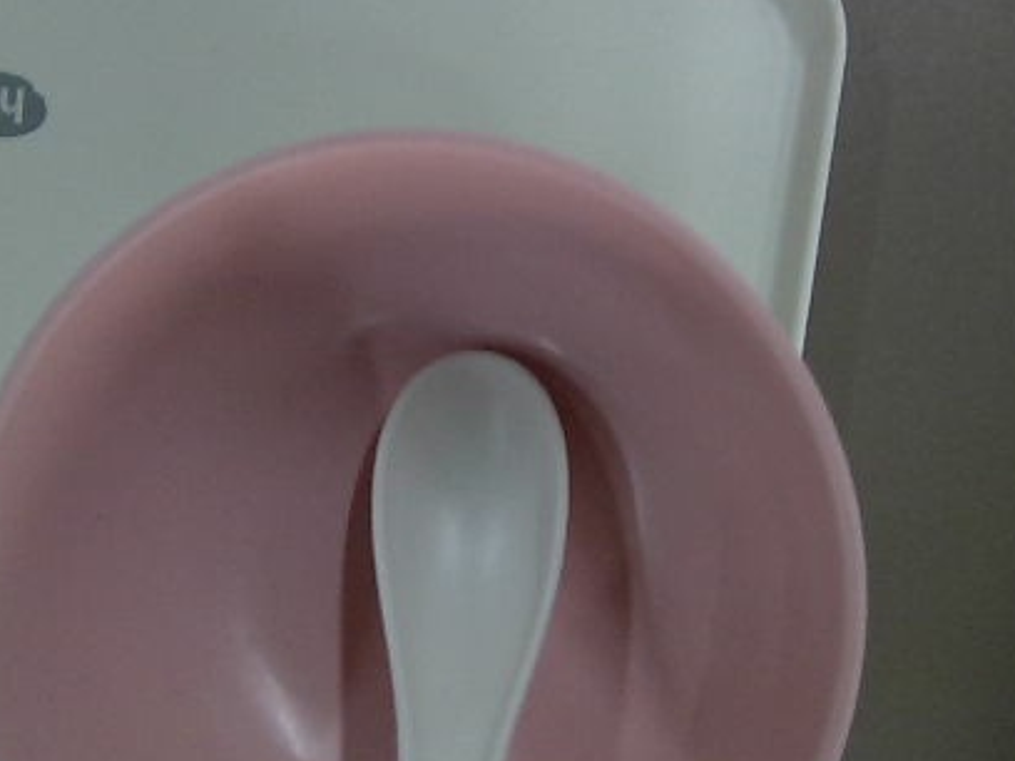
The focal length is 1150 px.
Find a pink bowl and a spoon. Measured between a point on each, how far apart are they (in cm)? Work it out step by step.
Pink bowl: pixel (172, 640), depth ≈ 21.1 cm
Spoon: pixel (471, 471), depth ≈ 22.7 cm
Offset in the image plane ≈ 6.1 cm
Depth offset = 22.7 - 21.1 = 1.6 cm
Distance = sqrt(offset in the image plane^2 + depth offset^2) = sqrt(6.1^2 + 1.6^2) = 6.3 cm
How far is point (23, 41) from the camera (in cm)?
28.3
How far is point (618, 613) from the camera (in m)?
0.224
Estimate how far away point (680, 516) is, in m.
0.211
